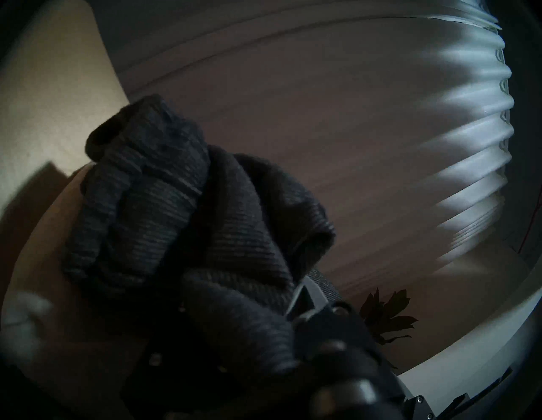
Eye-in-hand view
<question>How far is pixel <242, 123> from me, looking through this camera (cm)? Number only.</question>
<answer>77.9</answer>
<question>Kindly provide the distance between pixel <288, 167> and pixel <127, 238>. [cm] Number only.</question>
<answer>86.9</answer>
<question>Could you estimate how far pixel <437, 222> is from the camera (cm)? Number only.</question>
<answer>127.2</answer>
<question>How far apart, point to point, are pixel <443, 248> and pixel <406, 136> (cm)? Number only.</question>
<answer>107.8</answer>
<question>ok so pixel <443, 248> and pixel <353, 162>, which one is further away from the camera in this shot</question>
<answer>pixel <443, 248></answer>
